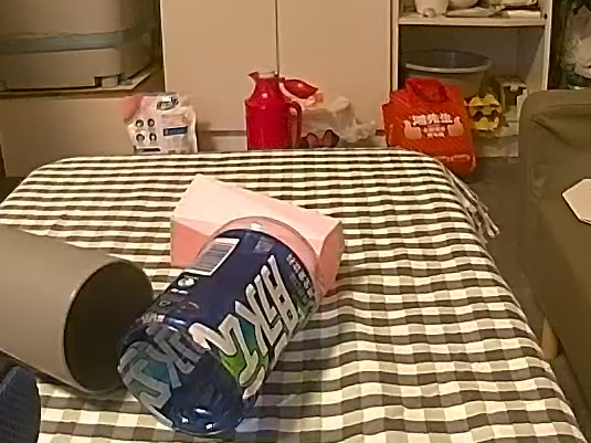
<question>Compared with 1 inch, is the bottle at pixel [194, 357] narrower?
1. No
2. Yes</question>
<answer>1</answer>
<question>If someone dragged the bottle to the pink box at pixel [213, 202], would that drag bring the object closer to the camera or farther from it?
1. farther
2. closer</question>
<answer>1</answer>
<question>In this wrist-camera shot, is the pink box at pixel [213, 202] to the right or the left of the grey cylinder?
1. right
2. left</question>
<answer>1</answer>
